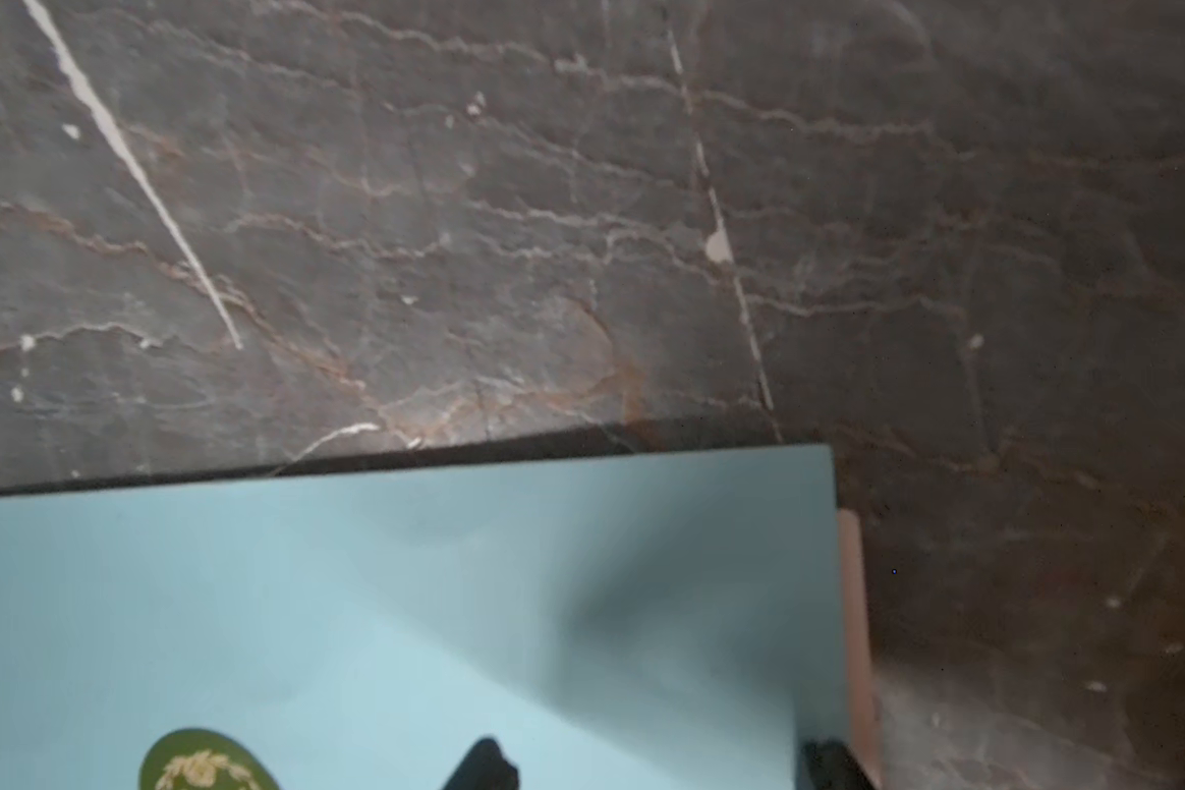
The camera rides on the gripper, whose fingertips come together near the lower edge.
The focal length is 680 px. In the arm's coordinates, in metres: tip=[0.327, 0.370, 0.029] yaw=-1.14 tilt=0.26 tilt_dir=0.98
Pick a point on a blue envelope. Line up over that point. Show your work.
Blue envelope: pixel (358, 615)
Going straight down, the gripper lands at: (682, 710)
Gap right in the image ≈ -0.054 m
Gap up in the image ≈ 0.010 m
Image right, in the arm's axes = (cos(yaw), sin(yaw)) = (cos(-1.14), sin(-1.14)) = (0.418, -0.909)
Image up, in the arm's axes = (-sin(yaw), cos(yaw)) = (0.909, 0.418)
Move = gap right * image right + gap up * image up = -0.054 * (0.418, -0.909) + 0.010 * (0.909, 0.418) = (-0.013, 0.053) m
Goal = tip + move = (0.327, 0.370) + (-0.013, 0.053) = (0.314, 0.423) m
Length of the move = sqrt((-0.013)^2 + 0.053^2) = 0.055 m
Lined up already (within 0.02 m)? 0.055 >= 0.02, so no
